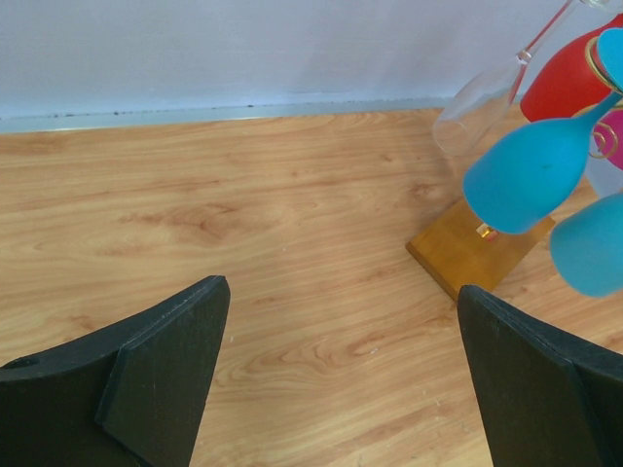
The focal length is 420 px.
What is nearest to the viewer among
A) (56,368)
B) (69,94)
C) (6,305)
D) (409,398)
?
(56,368)

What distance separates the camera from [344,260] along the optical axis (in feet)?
1.752

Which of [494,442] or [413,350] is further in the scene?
[413,350]

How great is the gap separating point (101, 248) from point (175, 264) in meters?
0.078

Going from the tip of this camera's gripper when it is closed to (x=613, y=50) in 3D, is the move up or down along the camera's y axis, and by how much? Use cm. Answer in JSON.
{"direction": "up", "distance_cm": 14.2}

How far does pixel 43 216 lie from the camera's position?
0.468 m

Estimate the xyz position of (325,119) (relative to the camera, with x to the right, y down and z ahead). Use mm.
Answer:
(22, -171, 632)

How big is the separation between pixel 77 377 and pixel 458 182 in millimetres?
642

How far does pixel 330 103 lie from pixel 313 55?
9.4 centimetres

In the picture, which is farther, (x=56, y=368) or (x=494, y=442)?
(x=494, y=442)

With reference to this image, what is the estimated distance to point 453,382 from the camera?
1.626ft

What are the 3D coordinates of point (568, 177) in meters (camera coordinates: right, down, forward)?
(0.215, -0.047, 0.333)

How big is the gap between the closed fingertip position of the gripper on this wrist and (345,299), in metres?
0.368

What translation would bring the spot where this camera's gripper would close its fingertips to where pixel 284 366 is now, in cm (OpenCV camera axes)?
(-3.9, 12.5, 31.1)

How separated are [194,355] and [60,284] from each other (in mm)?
390

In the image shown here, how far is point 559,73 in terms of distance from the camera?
46.1 centimetres

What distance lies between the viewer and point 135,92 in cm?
54.4

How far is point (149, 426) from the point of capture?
94mm

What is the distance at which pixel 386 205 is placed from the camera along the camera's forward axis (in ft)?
1.932

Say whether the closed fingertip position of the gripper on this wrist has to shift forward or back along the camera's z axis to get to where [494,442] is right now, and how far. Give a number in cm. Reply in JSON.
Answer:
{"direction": "back", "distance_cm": 4.0}

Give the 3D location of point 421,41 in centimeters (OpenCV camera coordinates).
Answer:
(16.2, -28.1, 60.4)

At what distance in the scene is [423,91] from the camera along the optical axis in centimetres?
71.6

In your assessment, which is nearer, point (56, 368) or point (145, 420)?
point (56, 368)

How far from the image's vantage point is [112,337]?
0.094 metres

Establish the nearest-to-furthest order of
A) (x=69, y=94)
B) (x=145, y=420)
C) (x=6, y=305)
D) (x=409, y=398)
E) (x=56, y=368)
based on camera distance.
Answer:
(x=56, y=368) < (x=145, y=420) < (x=6, y=305) < (x=409, y=398) < (x=69, y=94)

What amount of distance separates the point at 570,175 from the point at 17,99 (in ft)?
1.927

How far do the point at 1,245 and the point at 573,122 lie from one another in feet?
1.806
